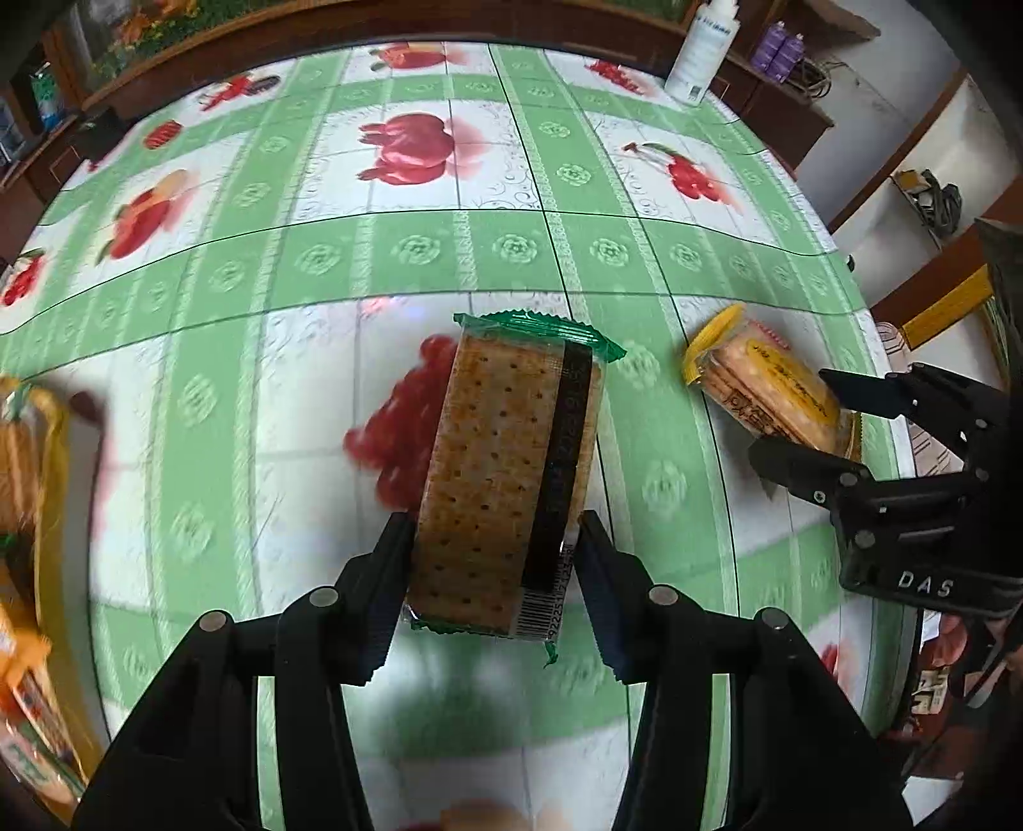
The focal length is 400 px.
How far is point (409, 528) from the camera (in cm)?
10.6
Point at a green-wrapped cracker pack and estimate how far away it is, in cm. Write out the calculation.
Pixel: (504, 473)
Edge pixels: (430, 466), (585, 497)
Span in pixels = sqrt((585 - 430)^2 + (497 - 466)^2) = 158 px
Actual span: about 4.3 cm
Depth = focal length * actual span / span in pixels = 400 * 4.3 / 158 = 10.9 cm
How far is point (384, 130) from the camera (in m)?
0.192
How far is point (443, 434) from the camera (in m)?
0.108
